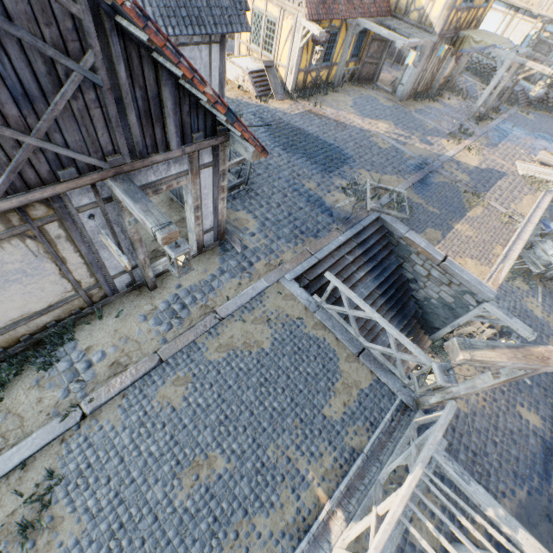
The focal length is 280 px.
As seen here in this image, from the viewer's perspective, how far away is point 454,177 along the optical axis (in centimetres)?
1170

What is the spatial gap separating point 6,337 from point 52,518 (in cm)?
292

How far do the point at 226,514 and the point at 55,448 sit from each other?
2.90 metres

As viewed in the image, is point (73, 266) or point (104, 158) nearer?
point (104, 158)

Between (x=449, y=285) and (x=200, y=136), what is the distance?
850cm

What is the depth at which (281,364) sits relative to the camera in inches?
229

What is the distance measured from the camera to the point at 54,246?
427cm

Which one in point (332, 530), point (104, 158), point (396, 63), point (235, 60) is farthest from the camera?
point (396, 63)

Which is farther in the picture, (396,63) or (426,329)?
(396,63)

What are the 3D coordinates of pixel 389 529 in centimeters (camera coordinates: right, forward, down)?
(147, 360, 329)

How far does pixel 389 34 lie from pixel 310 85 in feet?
12.5

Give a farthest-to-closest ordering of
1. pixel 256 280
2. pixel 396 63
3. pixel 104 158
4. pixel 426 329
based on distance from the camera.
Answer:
pixel 396 63, pixel 426 329, pixel 256 280, pixel 104 158

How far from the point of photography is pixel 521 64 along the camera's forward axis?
13.8 metres

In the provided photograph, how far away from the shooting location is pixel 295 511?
14.6ft

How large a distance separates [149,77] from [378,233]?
780 cm

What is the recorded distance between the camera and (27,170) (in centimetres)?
316

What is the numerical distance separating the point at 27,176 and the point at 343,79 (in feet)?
56.2

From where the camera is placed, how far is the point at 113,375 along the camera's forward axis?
514 centimetres

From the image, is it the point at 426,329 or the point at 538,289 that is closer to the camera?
the point at 426,329

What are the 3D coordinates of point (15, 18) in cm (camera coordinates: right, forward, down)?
(-225, 238, -222)

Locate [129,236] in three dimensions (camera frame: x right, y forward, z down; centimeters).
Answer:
(-258, 485, -70)

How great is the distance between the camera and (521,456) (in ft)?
28.8

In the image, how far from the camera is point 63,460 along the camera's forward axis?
4.33 m
